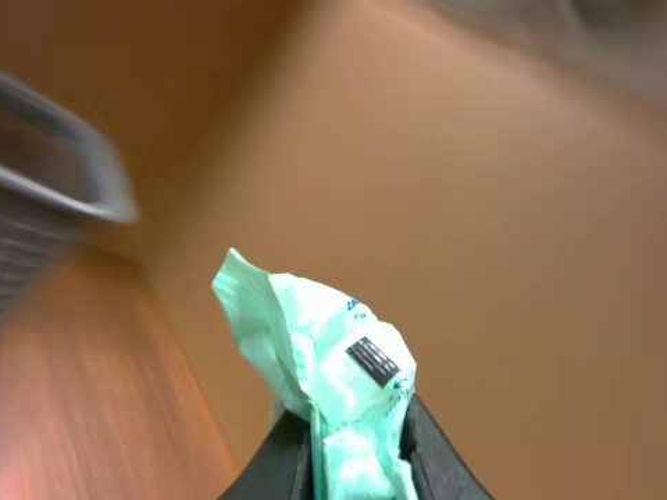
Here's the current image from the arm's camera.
Pixel <389, 429> appears at a camera distance of 7.3 centimeters.
Pixel <318, 177> sits 75.9 centimeters from the camera.
In this photo, of pixel <232, 64> and pixel <503, 47>, the one closer to the camera is pixel <503, 47>.
Measured point to point, pixel <318, 177> and pixel <389, 429> are 70.4 centimeters apart.
